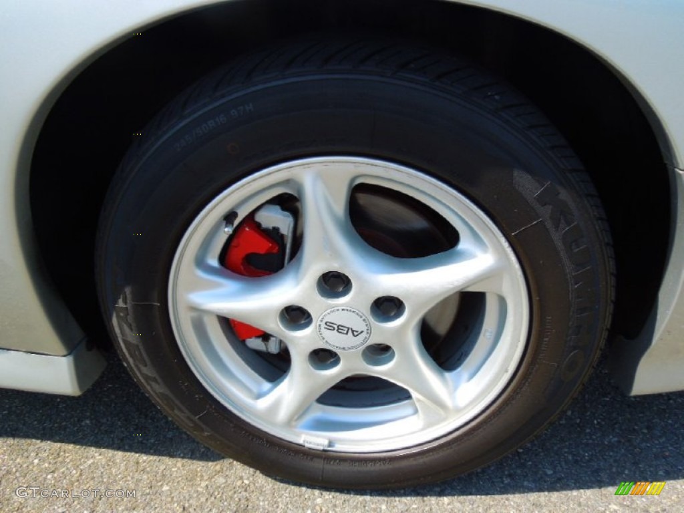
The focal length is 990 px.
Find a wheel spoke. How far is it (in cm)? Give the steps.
Position in the image: (439, 278)
Edges: (370, 278), (505, 271)
Size in the image = √((505 - 370)² + (278 - 271)²) = 135 px
True size ≈ 16.8 cm
Distance = focal length × true size / size in the image = 990 × 16.8 / 135 = 123.2 cm
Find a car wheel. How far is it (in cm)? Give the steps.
Position in the image: (357, 265)
Edges: (102, 232), (610, 294)
Size in the image = √((610 - 102)² + (294 - 232)²) = 512 px
True size ≈ 63.9 cm
Distance = focal length × true size / size in the image = 990 × 63.9 / 512 = 123.6 cm
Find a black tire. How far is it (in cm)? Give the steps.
Position in the image: (385, 130)
Edges: (109, 200), (610, 265)
Size in the image = √((610 - 109)² + (265 - 200)²) = 505 px
True size ≈ 60.1 cm
Distance = focal length × true size / size in the image = 990 × 60.1 / 505 = 117.8 cm
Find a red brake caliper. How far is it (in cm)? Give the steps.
Position in the image: (240, 263)
Edges: (244, 338), (251, 217)
Size in the image = √((251 - 244)² + (338 - 217)²) = 121 px
True size ≈ 15.8 cm
Distance = focal length × true size / size in the image = 990 × 15.8 / 121 = 129.3 cm
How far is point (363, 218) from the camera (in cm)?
128.5
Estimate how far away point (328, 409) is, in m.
1.36
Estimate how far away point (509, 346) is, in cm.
125.2
